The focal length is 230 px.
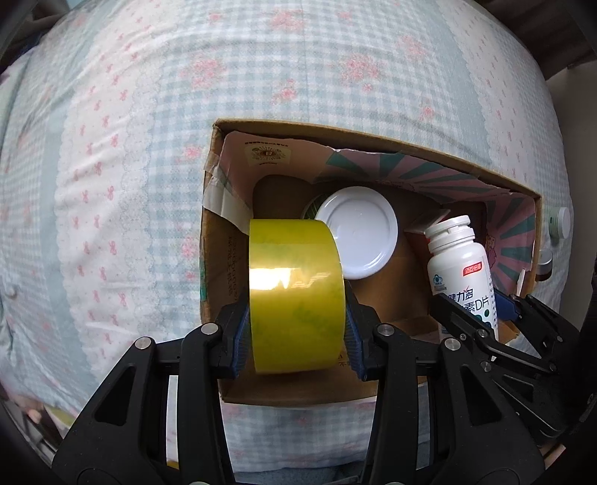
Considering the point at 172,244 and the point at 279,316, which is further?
the point at 172,244

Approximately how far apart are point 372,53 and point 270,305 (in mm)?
283

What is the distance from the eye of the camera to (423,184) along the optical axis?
18.0 centimetres

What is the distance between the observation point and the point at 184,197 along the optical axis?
19.7 cm

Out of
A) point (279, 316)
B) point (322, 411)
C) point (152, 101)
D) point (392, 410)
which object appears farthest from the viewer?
point (322, 411)

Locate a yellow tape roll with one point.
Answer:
[297,299]

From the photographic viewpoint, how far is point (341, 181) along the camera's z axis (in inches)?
7.87

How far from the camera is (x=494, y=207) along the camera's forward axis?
0.21 metres

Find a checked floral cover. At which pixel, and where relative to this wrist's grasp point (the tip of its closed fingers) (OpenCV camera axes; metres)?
[131, 168], offset (-0.175, -0.098, 0.057)

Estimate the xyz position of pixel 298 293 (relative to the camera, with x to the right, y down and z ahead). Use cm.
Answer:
(0.0, 2.5, 8.7)

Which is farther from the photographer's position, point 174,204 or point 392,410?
point 174,204

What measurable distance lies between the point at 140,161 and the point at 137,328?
0.609 feet

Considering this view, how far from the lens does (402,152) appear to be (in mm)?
121

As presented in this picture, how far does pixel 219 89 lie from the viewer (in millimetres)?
192

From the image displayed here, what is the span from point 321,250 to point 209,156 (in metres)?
0.07

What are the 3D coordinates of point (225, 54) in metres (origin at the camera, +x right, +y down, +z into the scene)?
(-0.080, -0.192, 0.188)

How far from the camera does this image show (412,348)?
63 millimetres

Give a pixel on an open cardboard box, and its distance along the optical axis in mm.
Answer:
[373,142], 115 mm

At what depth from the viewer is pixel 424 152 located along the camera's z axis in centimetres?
11.8

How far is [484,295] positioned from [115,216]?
0.34m
